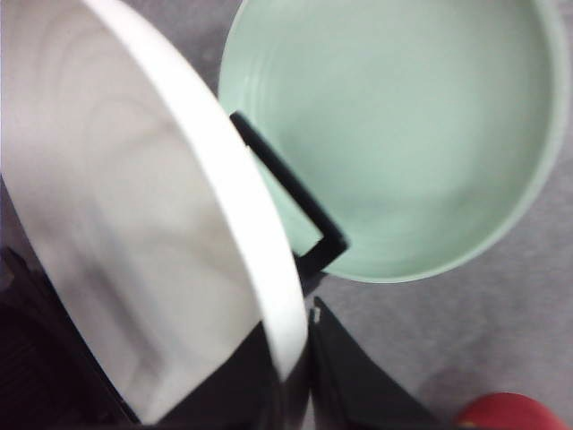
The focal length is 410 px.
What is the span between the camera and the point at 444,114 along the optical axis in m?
0.229

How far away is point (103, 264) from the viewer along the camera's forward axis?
0.687ft

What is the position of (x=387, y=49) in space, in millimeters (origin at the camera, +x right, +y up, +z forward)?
(52, 95, 237)

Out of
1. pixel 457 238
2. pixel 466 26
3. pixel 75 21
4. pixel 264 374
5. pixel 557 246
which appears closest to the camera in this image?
pixel 264 374

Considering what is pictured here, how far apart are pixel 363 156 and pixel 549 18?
4.63 inches

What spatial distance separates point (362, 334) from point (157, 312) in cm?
16.0

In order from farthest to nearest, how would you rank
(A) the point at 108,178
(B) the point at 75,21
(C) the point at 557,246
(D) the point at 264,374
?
(C) the point at 557,246 > (A) the point at 108,178 > (B) the point at 75,21 > (D) the point at 264,374

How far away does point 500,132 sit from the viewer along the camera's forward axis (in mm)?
211

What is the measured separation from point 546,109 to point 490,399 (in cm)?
17.7

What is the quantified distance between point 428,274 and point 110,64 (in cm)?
19.3

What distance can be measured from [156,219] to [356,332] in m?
0.188

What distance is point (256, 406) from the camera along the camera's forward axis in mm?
74

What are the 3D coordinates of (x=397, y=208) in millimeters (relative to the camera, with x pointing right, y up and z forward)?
(62, 4, 256)

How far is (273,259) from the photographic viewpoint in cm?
9.0

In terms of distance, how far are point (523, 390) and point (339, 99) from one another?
0.830 ft

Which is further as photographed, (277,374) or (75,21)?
(75,21)

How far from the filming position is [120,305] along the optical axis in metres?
0.208

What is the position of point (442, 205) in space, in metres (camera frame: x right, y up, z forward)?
(0.085, 0.005, 0.238)

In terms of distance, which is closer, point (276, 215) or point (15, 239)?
point (276, 215)

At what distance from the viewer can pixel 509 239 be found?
1.145 ft

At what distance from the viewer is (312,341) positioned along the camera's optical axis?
0.329 feet

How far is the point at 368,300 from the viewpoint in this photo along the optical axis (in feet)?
1.003

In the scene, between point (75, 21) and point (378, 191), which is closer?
point (75, 21)
